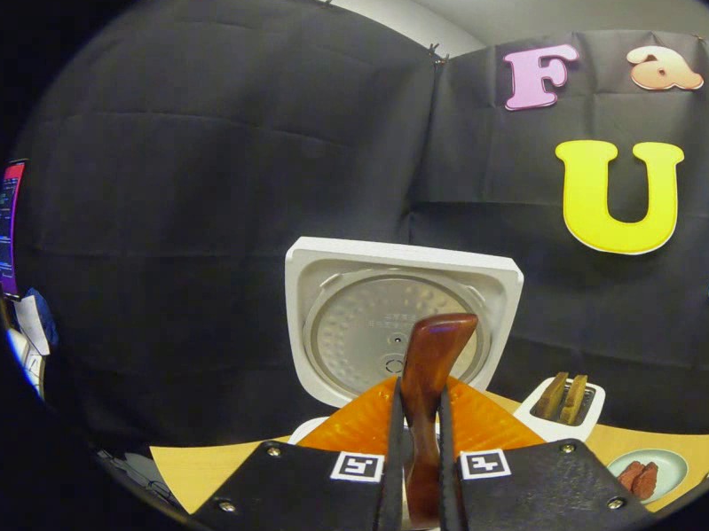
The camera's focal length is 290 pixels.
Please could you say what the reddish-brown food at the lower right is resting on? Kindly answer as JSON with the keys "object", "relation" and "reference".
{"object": "reddish-brown food", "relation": "on", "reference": "pale plate"}
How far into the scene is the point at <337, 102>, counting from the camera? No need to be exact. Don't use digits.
Eight hundred forty-two millimetres
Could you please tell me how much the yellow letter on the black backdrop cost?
The photo can't show its price.
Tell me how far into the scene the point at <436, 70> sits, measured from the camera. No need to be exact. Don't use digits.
One thousand fifty-three millimetres
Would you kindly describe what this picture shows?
A gripper with orange fingers holds a brown wooden-looking handle in front of an appliance with an open white lid, with a toaster holding bread and a plate of food to the right on a light wooden table, and colourful letters on a black backdrop behind.
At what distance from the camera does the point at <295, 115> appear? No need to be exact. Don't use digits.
Seven hundred seventy-eight millimetres
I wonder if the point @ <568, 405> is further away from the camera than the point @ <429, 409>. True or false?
True
